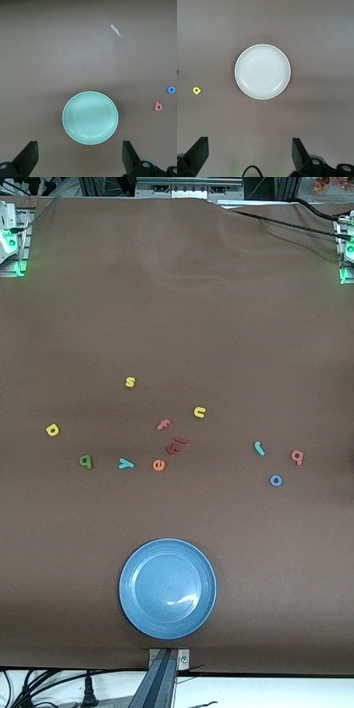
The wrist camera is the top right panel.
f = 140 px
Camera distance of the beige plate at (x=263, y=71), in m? I'd estimate 0.525 meters.
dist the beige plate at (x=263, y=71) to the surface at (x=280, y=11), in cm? They're about 21.1 centimeters apart.
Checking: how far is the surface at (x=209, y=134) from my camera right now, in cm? Somewhere near 59.6 centimeters.
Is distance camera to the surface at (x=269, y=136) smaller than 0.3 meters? Nope
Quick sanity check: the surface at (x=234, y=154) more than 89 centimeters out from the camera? Nope
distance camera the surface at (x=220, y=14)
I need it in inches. Estimated at 18.6 inches.
